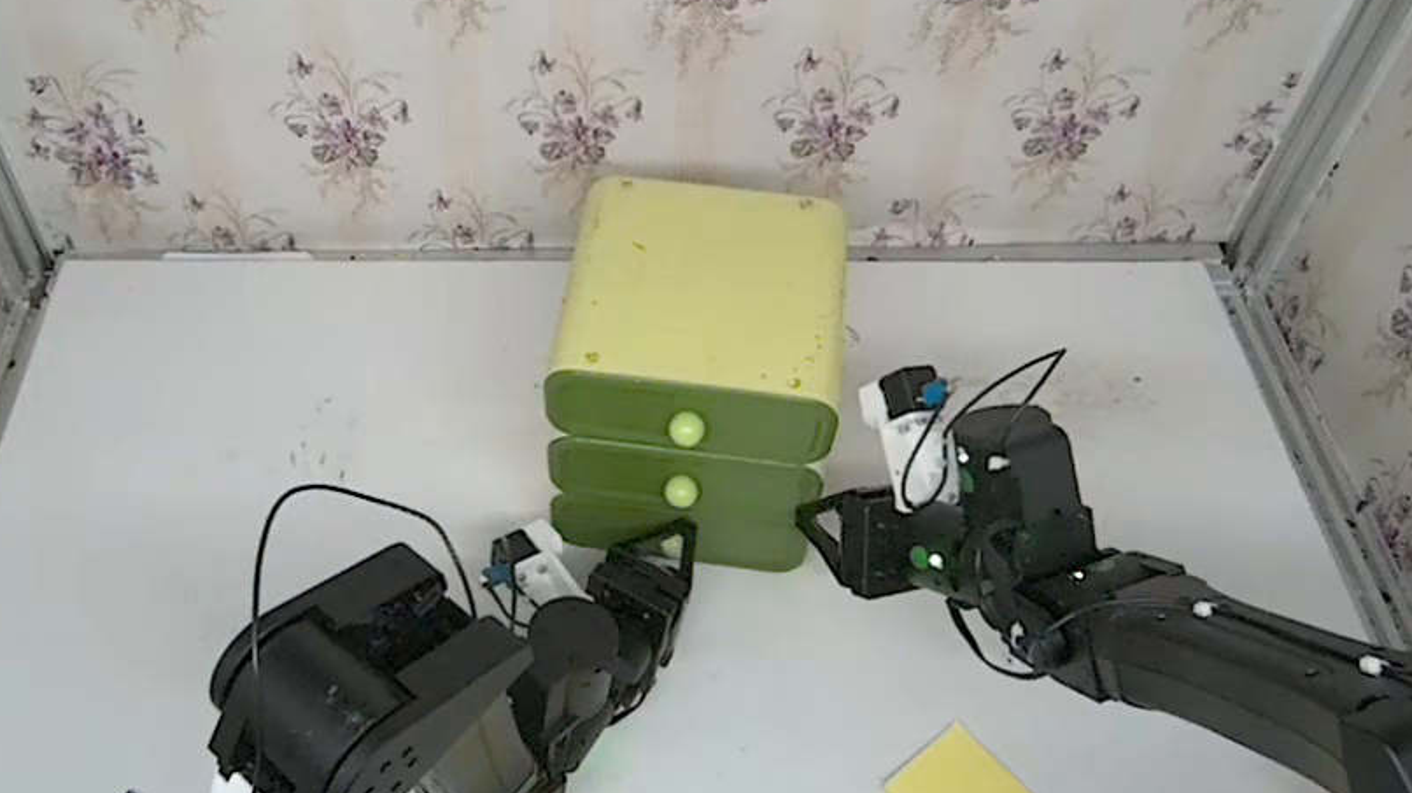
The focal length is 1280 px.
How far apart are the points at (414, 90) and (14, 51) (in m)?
0.335
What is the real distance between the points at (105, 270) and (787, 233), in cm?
69.4
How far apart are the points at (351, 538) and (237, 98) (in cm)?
62.5
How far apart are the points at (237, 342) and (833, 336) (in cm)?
60.9
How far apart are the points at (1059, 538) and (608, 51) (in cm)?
59.2
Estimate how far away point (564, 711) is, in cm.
80.5
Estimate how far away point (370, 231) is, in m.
1.242
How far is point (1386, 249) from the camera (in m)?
1.093
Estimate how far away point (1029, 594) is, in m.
0.703
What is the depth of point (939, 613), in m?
0.824
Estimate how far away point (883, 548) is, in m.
0.827
